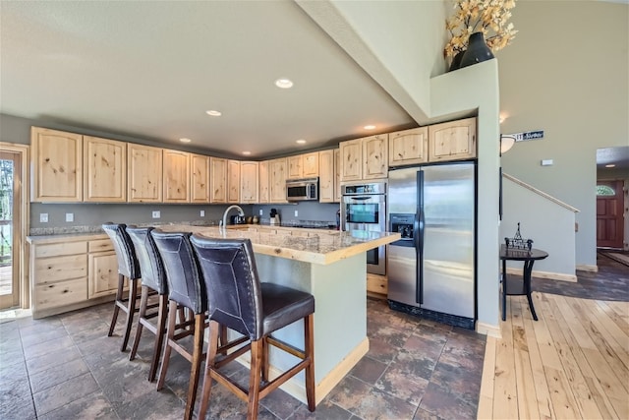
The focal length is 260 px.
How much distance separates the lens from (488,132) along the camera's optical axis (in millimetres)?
2496

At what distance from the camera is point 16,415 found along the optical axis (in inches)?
61.2

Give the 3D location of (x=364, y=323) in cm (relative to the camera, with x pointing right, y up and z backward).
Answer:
(42, -95, -221)

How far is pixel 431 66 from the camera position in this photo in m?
2.86

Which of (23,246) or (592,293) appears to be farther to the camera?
(592,293)

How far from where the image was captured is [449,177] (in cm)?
271

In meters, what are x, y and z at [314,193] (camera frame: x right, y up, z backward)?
(-0.01, 0.28, -4.37)

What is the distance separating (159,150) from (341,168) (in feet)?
9.07

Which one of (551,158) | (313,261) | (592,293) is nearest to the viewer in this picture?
(313,261)

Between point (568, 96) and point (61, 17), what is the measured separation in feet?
24.2

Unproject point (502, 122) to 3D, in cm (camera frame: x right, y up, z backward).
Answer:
(407, 189, -566)

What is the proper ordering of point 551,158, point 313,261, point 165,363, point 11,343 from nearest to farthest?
point 313,261 < point 165,363 < point 11,343 < point 551,158

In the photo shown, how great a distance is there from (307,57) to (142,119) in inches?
95.1

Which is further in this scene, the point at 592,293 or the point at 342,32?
the point at 592,293

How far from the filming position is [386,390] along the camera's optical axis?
1766 millimetres

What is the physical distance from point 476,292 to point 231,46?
302 centimetres

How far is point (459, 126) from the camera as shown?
2.71 meters

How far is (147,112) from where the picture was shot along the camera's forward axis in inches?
115

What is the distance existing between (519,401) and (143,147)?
485 centimetres

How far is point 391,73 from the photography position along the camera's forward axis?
184 cm

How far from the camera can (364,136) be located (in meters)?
3.94

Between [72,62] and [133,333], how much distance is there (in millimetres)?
2372

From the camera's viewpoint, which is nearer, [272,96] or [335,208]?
[272,96]
